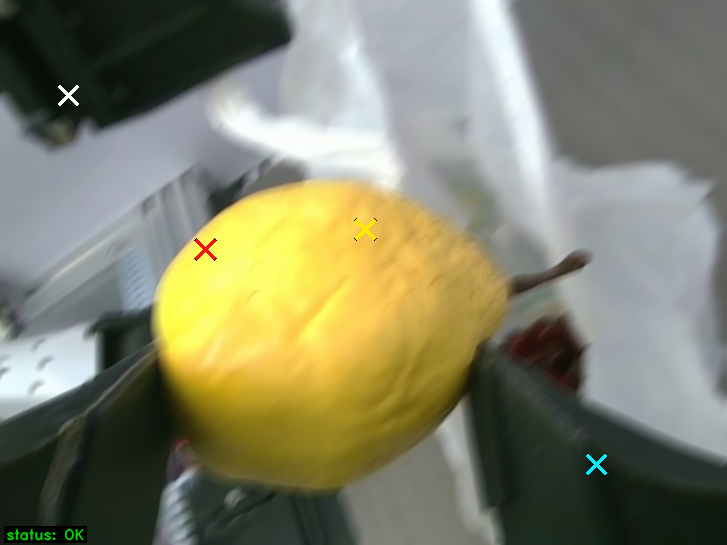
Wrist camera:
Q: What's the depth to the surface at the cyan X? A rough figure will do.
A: about 79 millimetres
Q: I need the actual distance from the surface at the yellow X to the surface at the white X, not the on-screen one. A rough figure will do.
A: about 152 millimetres
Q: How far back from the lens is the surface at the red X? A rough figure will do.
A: about 126 millimetres
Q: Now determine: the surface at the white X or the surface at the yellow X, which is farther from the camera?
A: the surface at the white X
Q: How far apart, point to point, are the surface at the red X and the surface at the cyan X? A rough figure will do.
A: about 86 millimetres
